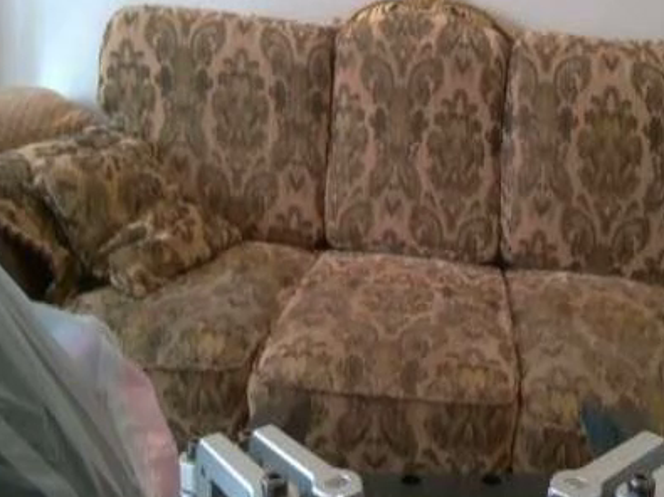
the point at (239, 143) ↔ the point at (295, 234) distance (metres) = 0.27
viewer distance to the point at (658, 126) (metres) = 1.43
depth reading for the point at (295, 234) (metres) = 1.73
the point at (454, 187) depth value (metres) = 1.61
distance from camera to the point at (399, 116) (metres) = 1.64
